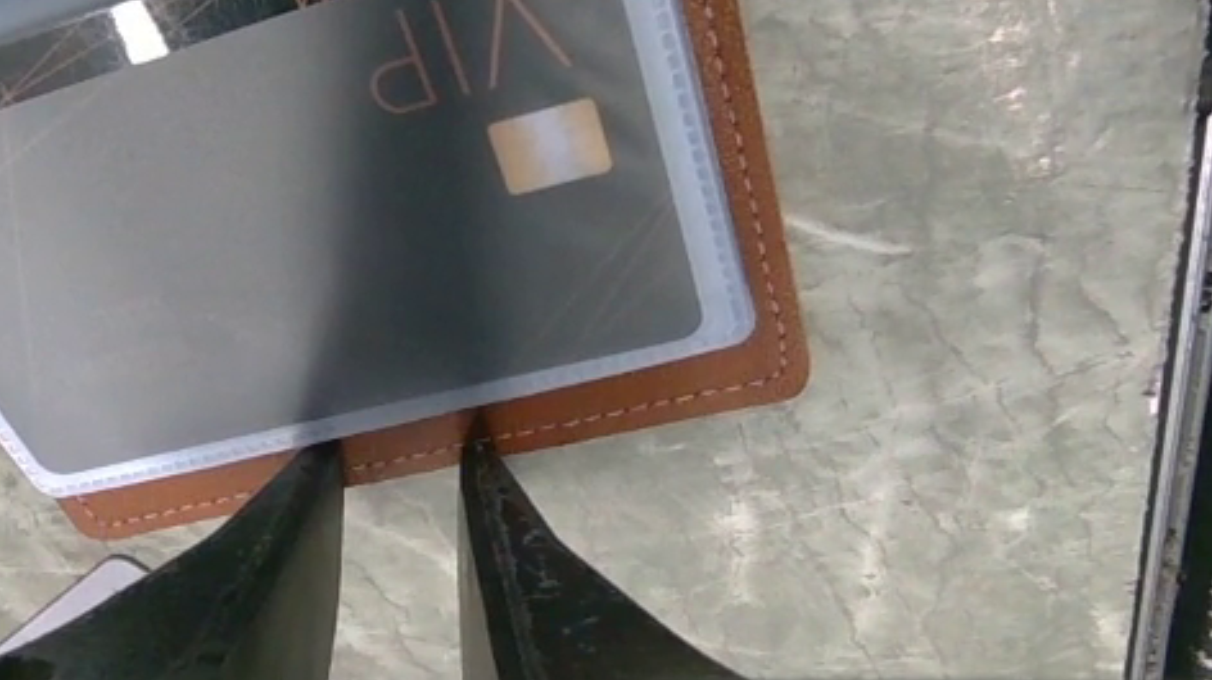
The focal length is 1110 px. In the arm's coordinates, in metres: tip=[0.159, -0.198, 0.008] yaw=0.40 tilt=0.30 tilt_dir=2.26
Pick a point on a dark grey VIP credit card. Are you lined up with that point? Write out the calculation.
Dark grey VIP credit card: at (268, 209)
Spot straight below the gripper: (398, 467)
Offset right in the image ≈ -0.012 m
Offset up in the image ≈ 0.044 m
Image right, in the arm's axes = (cos(yaw), sin(yaw)) = (cos(0.40), sin(0.40)) = (0.921, 0.389)
Image up, in the arm's axes = (-sin(yaw), cos(yaw)) = (-0.389, 0.921)
Move = offset right * image right + offset up * image up = -0.012 * (0.921, 0.389) + 0.044 * (-0.389, 0.921) = (-0.028, 0.036) m
New position = tip + move = (0.159, -0.198) + (-0.028, 0.036) = (0.131, -0.162) m
Distance to move = sqrt((-0.028)^2 + 0.036^2) = 0.046 m
Lined up (within 0.02 m)? 0.046 >= 0.02, so no
